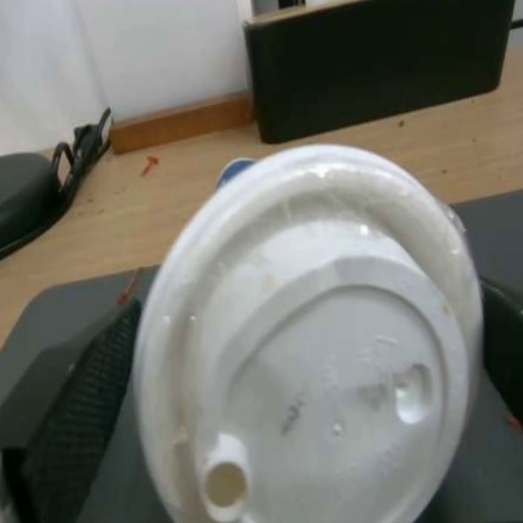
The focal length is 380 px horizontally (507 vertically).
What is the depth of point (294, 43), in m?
0.31
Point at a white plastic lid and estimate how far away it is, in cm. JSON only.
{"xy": [308, 348], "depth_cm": 7.9}
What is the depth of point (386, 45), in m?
0.32
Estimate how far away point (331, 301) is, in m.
0.08
